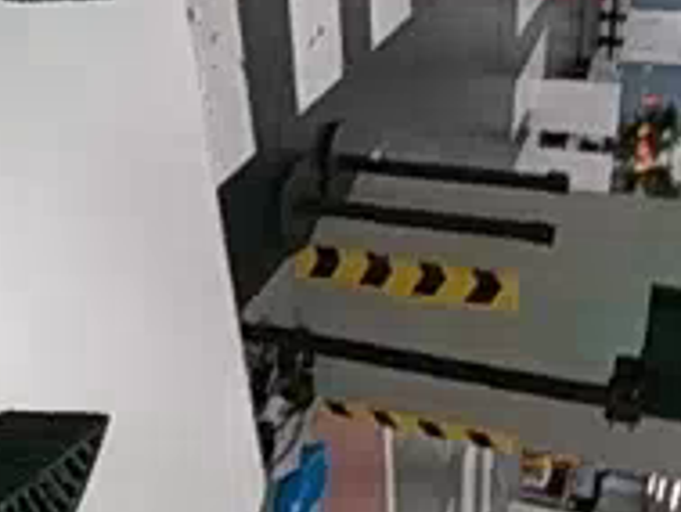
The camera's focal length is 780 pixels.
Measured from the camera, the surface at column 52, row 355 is 0.53 m away.
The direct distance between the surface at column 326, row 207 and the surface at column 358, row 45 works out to 0.81 m.
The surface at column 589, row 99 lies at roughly 7.27 m from the camera.
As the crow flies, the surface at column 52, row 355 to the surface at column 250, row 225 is 1.93 m.
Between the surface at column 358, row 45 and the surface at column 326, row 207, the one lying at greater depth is the surface at column 358, row 45.
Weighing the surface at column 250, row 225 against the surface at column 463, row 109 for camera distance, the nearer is the surface at column 250, row 225.
